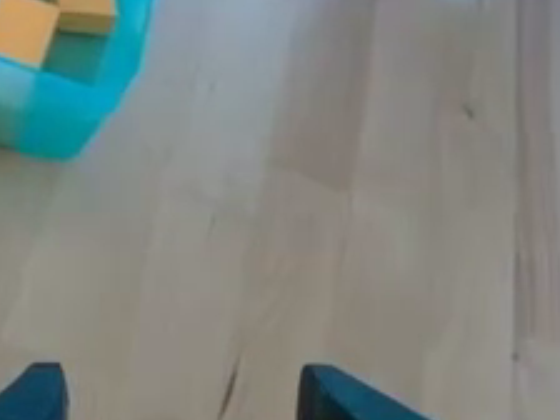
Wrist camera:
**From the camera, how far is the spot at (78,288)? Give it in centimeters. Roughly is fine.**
34 centimeters

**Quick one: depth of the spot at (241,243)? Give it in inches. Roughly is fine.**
15 inches

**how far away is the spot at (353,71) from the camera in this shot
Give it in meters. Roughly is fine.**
0.49 meters

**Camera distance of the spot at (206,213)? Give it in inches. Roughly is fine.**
15 inches

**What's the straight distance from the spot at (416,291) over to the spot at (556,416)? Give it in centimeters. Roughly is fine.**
9 centimeters

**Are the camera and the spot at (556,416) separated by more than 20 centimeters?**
yes

